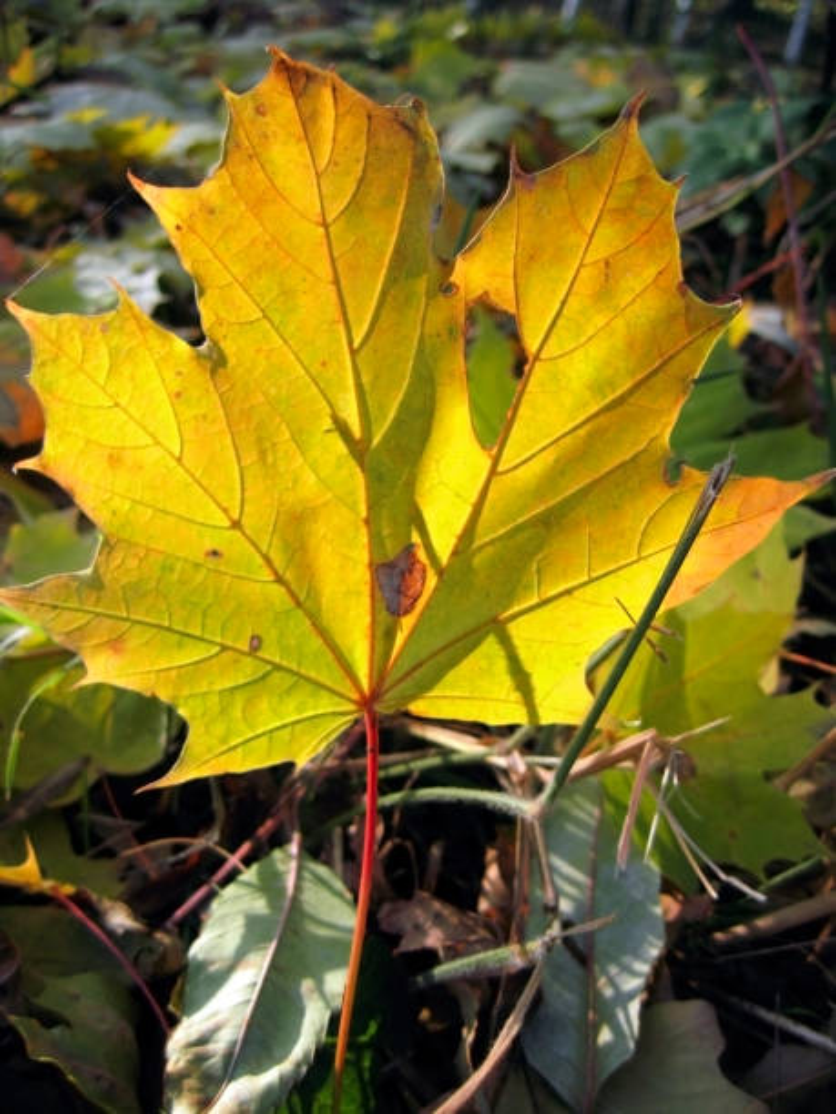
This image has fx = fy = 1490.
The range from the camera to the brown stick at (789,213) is 0.489 m.
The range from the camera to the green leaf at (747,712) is 0.331 m.
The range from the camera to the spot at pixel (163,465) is 0.289 m.
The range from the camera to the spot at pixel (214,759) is 0.300 m.
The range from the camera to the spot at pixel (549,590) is 0.296 m.
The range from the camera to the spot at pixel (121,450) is 0.287 m.
